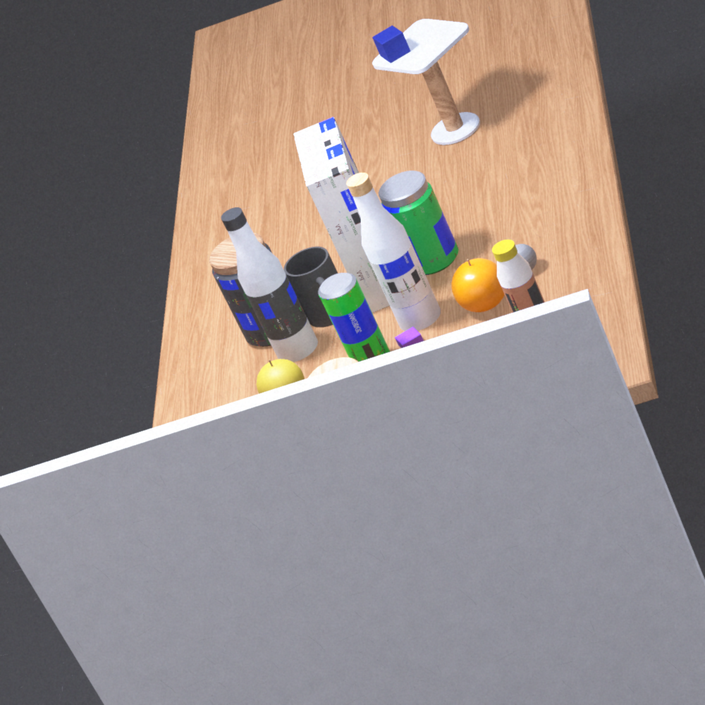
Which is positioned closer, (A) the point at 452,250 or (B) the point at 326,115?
(A) the point at 452,250

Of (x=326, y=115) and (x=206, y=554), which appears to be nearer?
(x=206, y=554)

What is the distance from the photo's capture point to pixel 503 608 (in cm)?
280.1

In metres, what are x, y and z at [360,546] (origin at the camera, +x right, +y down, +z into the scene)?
(0.009, 0.216, 2.749)

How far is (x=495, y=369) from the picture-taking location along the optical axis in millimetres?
2610

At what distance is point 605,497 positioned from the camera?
2709mm

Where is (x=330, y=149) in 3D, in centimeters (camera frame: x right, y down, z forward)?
(-2.9, -27.2, 331.0)

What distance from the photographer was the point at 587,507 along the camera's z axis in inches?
106.99

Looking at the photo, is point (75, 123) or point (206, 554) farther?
point (75, 123)

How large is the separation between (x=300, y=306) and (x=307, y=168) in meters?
0.19

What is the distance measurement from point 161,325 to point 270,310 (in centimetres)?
191.2

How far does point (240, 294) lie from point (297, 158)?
50.3cm

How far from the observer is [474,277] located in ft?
10.61

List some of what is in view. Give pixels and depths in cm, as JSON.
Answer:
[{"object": "bottle", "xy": [269, 292], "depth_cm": 328.8}]

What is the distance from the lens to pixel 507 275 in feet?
10.32

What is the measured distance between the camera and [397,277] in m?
3.25

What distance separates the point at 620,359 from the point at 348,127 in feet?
2.91

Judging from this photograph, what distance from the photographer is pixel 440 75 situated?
11.879 feet
